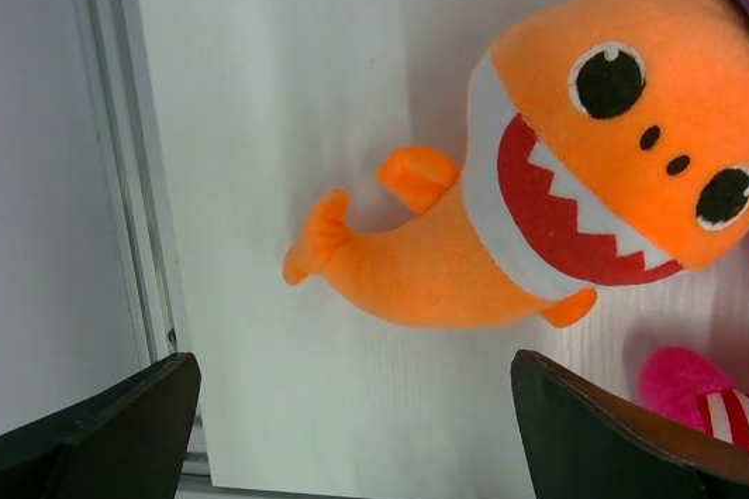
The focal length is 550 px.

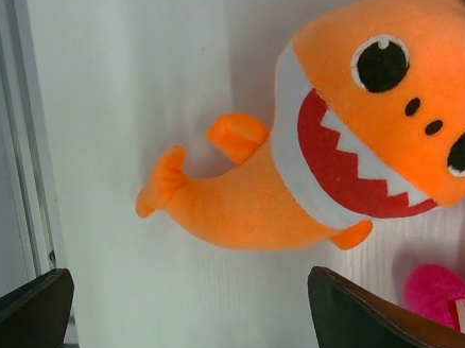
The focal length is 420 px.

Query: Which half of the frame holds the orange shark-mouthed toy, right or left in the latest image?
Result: Right.
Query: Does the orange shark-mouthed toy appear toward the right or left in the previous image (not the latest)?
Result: Right.
